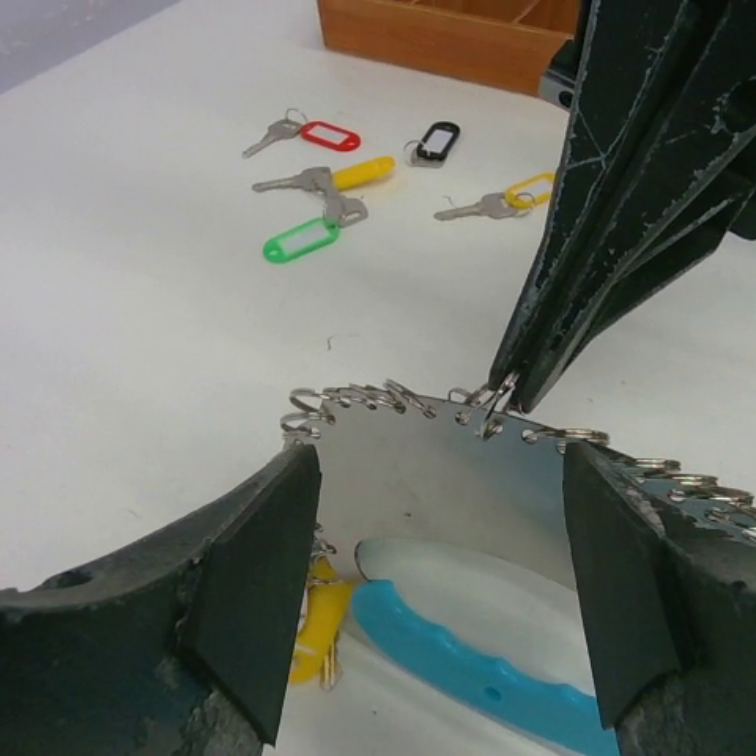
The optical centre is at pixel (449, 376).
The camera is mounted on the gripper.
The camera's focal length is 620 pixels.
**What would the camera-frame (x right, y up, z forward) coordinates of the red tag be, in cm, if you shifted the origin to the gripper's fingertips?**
(-9.2, 19.6, 29.6)

